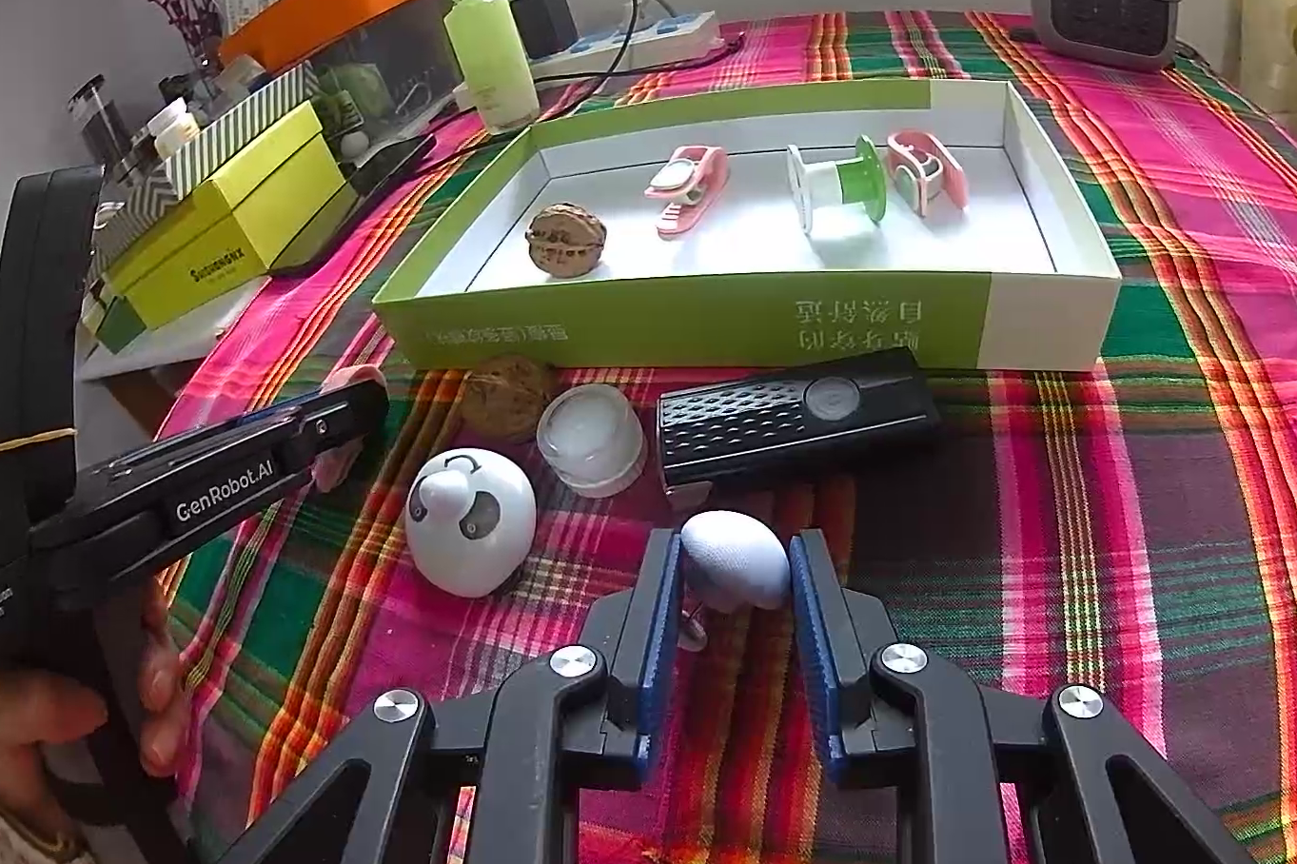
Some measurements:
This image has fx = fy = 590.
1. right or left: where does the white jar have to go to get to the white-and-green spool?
right
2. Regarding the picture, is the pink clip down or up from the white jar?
up
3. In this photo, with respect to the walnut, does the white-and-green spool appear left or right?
right
